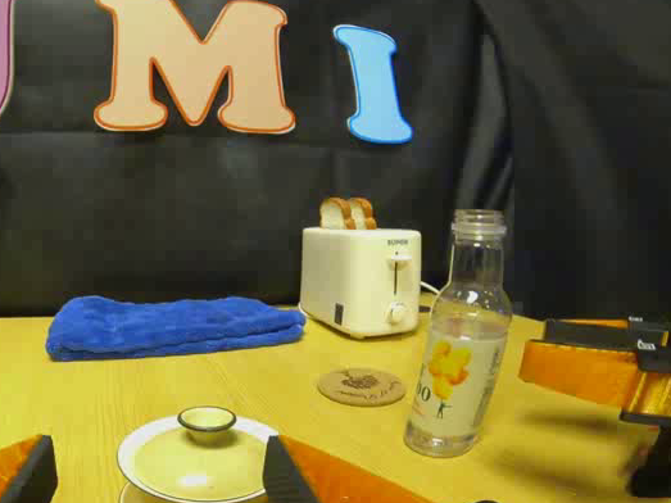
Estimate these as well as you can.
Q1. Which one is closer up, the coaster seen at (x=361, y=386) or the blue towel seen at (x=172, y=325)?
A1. The coaster is in front.

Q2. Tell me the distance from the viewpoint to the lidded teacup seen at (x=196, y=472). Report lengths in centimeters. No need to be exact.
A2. Close to 15 centimeters.

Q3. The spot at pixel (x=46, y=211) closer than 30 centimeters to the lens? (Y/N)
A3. N

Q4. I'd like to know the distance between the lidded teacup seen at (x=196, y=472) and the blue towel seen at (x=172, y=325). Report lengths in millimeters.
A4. It's about 405 millimeters.

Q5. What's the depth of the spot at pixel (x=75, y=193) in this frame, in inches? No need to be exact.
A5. Roughly 22 inches.

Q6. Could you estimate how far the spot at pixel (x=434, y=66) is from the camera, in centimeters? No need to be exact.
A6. It's roughly 81 centimeters from the lens.

